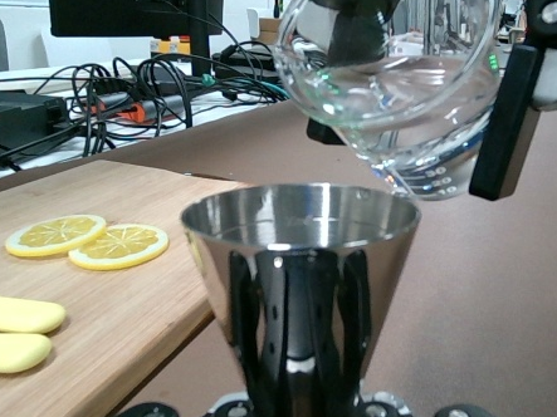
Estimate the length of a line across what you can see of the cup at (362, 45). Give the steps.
Actual span ≈ 6.9 cm
Edges: (282, 21), (498, 87)
Span in the image = √((498 − 282)² + (87 − 21)²) = 226 px
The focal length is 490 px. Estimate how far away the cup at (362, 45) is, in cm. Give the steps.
Depth = focal length × actual span / span in the image = 490 × 6.9 / 226 = 15.0 cm
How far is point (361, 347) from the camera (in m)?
0.095
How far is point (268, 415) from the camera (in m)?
0.099
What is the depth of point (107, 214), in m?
0.362
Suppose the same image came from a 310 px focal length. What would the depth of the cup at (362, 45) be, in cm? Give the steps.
Depth = focal length × actual span / span in the image = 310 × 6.9 / 226 = 9.5 cm
